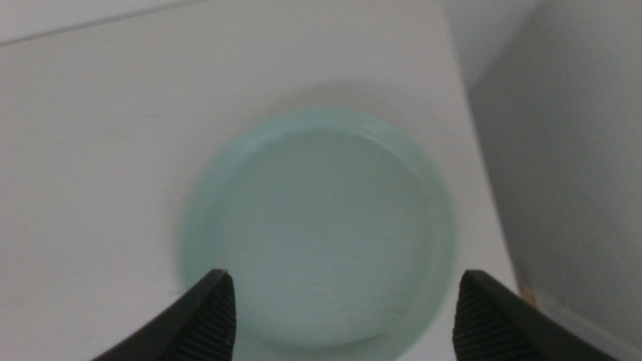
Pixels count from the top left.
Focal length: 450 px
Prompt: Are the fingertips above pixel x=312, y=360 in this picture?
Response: yes

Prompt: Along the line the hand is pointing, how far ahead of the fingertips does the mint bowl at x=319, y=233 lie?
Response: approximately 7.3 inches

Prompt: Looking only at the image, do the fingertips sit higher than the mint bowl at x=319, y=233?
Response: no

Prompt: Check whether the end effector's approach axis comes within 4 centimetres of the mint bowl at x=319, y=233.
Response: no

